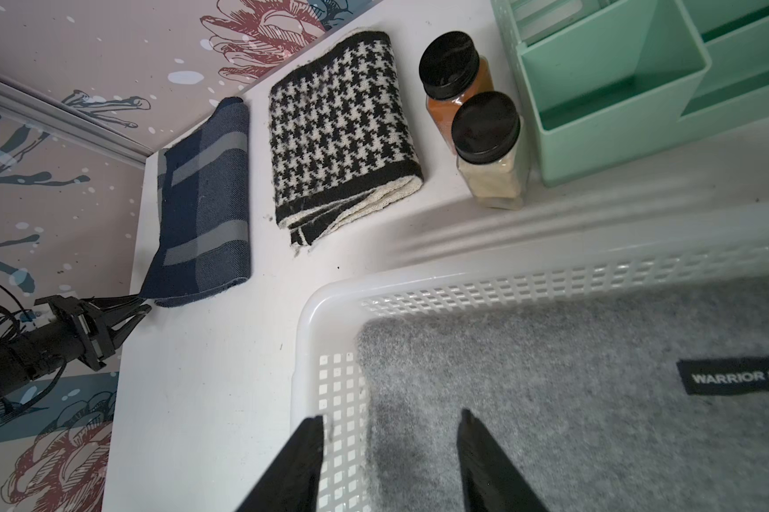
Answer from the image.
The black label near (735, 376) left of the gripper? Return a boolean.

False

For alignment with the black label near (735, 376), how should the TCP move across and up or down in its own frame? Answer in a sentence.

To center the black label near (735, 376) on the tool axis, the gripper moves 184mm right and 33mm down.

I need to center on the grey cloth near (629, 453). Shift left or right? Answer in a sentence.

Measured against the claw, the grey cloth near (629, 453) lies right.

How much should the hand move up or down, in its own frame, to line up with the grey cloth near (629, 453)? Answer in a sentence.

For the arm to point straight at the grey cloth near (629, 453), its up/down shift in the tool frame is 83mm down.

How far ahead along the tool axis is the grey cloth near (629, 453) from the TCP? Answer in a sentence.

In the gripper's forward direction, the gap from the tips to the grey cloth near (629, 453) measures 47mm.

